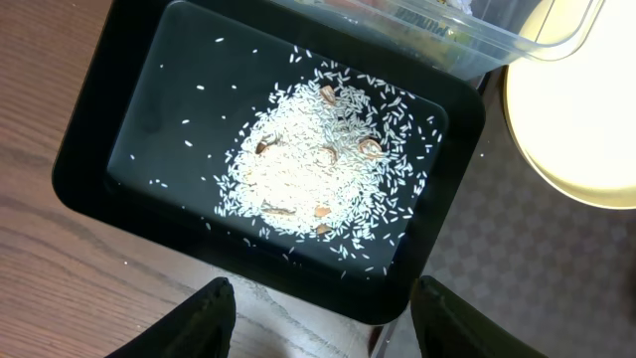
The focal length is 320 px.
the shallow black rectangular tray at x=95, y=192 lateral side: left
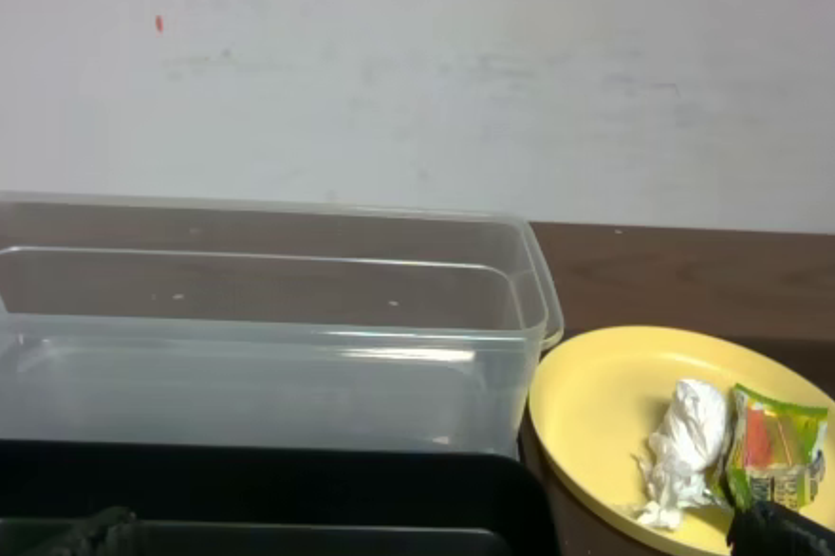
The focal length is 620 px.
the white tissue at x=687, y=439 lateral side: right
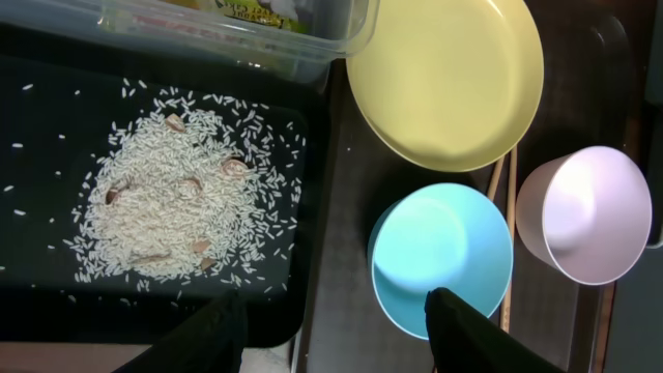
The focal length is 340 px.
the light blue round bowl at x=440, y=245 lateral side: right
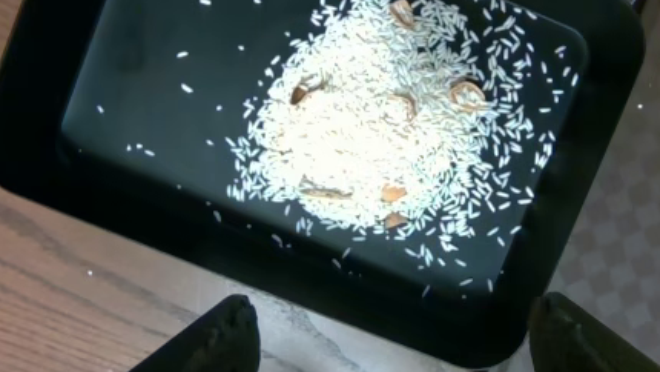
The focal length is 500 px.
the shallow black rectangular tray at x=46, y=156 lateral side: left
